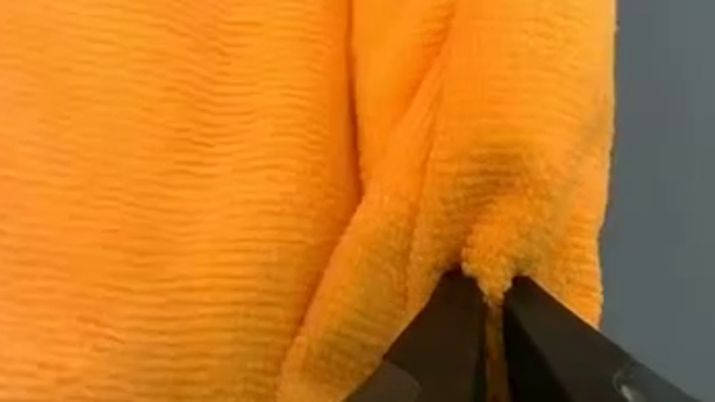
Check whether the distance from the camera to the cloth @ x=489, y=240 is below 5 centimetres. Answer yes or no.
No
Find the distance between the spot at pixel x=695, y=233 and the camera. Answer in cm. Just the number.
18.4
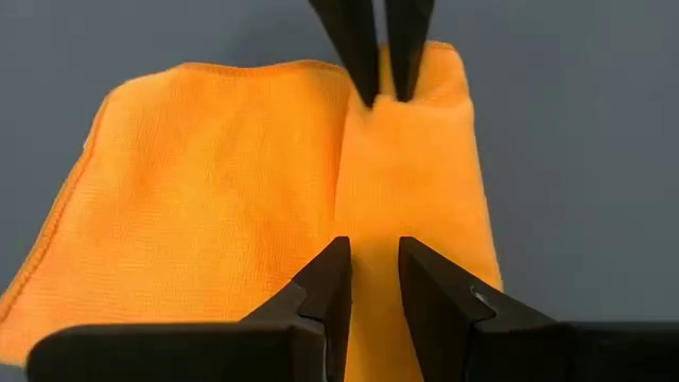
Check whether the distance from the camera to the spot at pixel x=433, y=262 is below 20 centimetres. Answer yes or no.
Yes
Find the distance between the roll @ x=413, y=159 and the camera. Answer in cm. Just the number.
13.1
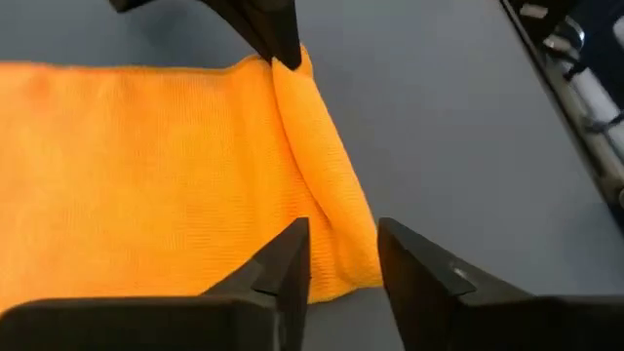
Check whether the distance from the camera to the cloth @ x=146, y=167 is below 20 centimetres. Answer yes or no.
Yes
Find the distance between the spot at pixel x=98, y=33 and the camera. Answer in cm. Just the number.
19.5
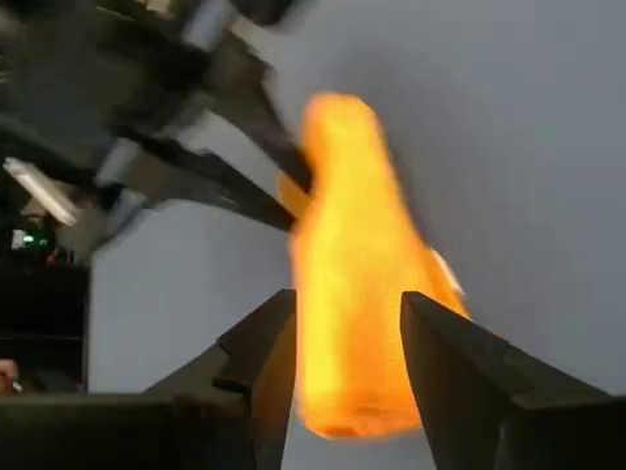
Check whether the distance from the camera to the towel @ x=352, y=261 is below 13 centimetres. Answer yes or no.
No
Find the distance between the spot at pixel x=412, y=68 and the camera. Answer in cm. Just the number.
24.6
